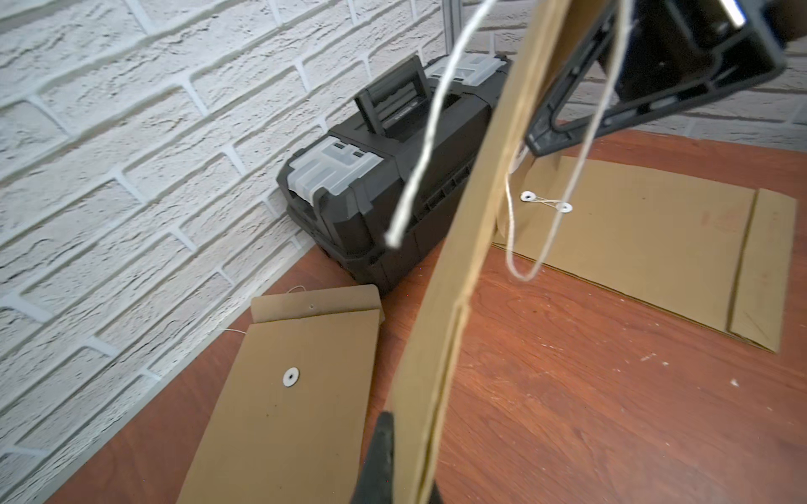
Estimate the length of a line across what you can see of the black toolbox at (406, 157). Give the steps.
True size ≈ 40.7 cm
Edge pixels: (319, 245), (506, 58)
Apparent size = √((506 - 319)² + (245 - 58)²) = 264 px
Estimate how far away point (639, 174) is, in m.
0.49
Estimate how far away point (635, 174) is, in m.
0.49
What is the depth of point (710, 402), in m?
0.29
